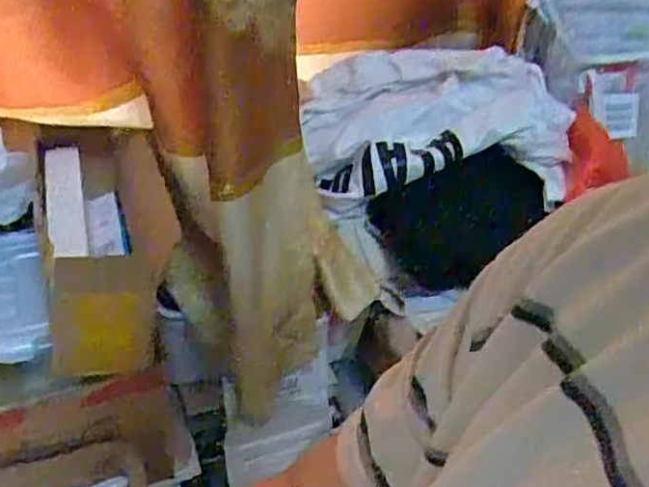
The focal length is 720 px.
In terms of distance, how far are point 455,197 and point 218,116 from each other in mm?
273

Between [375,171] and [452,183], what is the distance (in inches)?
3.47

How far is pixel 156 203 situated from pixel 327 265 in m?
0.230

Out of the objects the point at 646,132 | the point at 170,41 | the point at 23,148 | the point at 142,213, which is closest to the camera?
the point at 170,41

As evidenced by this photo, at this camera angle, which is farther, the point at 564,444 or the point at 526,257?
the point at 526,257

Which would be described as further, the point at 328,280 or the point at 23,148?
the point at 328,280

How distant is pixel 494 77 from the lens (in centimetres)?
83.1

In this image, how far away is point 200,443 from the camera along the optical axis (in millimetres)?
778

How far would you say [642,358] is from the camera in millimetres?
206

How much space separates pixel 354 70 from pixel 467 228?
22.0cm

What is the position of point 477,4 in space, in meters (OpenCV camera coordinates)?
(0.205, -0.319, 0.965)

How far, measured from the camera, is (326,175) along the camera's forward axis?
82.4cm

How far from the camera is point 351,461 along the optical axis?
1.169 feet

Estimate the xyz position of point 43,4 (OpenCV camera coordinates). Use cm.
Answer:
(-20.9, -17.8, 53.9)

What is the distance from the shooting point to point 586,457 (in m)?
0.204

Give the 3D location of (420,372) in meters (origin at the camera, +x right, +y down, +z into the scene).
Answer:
(0.042, 0.056, 0.315)

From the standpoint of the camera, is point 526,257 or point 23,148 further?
point 23,148

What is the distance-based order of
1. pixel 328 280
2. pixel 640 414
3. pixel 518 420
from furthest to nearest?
pixel 328 280, pixel 518 420, pixel 640 414

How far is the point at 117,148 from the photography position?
754 mm

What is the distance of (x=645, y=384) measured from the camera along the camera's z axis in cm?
20.1

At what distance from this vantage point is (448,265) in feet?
2.656

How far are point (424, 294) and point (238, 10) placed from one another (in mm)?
392

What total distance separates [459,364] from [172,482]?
1.840 ft
